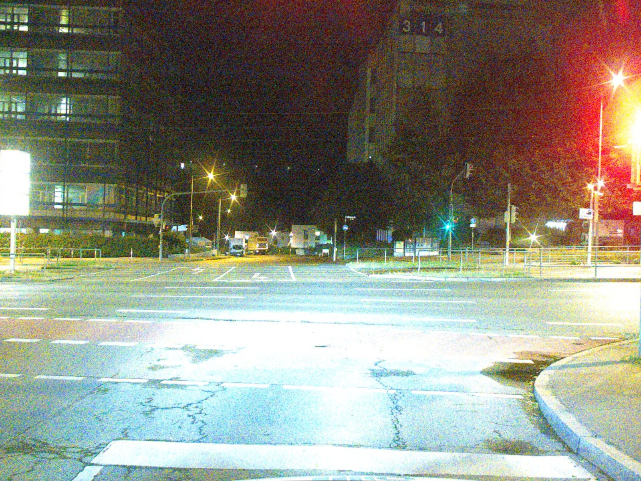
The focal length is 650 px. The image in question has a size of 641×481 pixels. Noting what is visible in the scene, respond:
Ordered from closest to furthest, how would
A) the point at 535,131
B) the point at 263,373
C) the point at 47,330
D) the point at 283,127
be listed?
the point at 263,373, the point at 47,330, the point at 283,127, the point at 535,131

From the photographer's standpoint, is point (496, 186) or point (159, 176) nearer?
point (496, 186)

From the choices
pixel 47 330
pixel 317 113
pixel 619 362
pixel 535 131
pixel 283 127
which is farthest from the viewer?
pixel 535 131

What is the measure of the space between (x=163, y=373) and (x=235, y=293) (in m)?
10.8

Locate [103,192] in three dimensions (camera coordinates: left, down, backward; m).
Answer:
(19.72, -4.20, -59.19)

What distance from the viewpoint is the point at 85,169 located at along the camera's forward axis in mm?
59281

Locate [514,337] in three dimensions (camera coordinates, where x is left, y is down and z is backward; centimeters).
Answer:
(-333, 159, -1109)

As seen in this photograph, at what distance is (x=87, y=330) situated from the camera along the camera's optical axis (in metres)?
10.6

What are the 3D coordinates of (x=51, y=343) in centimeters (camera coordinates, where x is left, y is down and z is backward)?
(383, 140, -928)

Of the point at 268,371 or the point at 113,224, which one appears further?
the point at 113,224

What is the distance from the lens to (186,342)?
31.5 ft

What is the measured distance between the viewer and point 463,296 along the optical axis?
17922 mm

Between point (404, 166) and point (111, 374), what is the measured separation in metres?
47.4

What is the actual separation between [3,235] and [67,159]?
8.70 m

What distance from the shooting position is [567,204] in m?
50.9

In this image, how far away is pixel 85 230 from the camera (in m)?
60.6

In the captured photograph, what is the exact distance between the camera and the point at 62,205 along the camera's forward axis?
58479mm

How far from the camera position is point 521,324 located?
41.7 ft

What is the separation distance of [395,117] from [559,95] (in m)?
17.1

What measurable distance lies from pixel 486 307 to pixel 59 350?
1015 centimetres

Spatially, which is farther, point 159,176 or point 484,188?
point 159,176

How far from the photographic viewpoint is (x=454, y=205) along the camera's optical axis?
51.5 meters

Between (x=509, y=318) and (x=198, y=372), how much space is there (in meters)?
8.19
